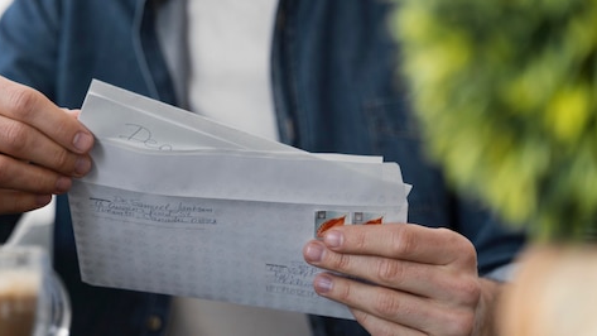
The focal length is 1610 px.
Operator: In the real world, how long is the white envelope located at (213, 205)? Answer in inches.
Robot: 9.2
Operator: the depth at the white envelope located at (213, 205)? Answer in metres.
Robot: 1.125
